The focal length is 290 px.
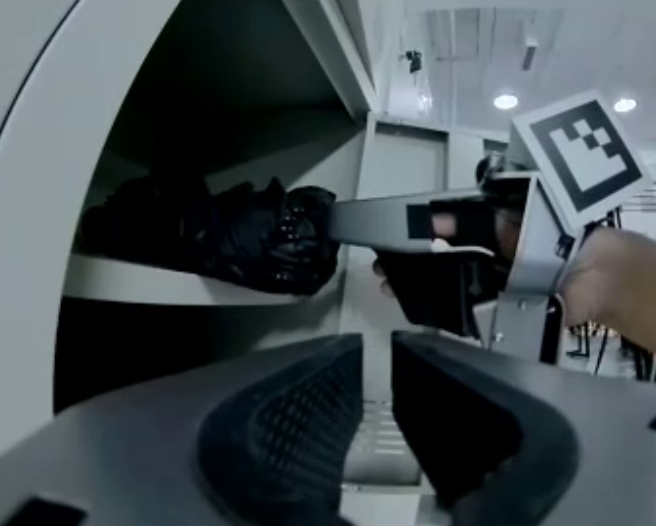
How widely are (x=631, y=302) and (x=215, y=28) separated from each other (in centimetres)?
38.9

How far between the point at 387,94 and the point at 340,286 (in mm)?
264

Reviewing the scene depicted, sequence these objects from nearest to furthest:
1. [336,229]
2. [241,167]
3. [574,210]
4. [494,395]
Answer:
[494,395]
[574,210]
[336,229]
[241,167]

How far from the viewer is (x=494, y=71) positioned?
3.59 metres

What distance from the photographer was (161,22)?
78 millimetres

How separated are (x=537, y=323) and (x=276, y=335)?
0.879 feet

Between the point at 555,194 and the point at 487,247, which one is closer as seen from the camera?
the point at 555,194

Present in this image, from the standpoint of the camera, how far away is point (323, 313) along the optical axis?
32.3 centimetres

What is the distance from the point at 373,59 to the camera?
0.27 meters

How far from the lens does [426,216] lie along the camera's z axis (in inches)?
5.71

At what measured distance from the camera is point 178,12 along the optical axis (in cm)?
19.7

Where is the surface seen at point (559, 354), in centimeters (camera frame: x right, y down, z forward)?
(11.9, 5.6, 13.0)

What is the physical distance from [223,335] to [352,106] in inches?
12.07

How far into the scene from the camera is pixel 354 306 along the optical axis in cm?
30.4

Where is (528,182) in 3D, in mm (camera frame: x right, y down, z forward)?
(94, -34, 115)

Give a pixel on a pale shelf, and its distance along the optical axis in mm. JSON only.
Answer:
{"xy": [192, 280], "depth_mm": 182}

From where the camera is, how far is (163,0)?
0.07m

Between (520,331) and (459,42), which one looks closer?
(520,331)
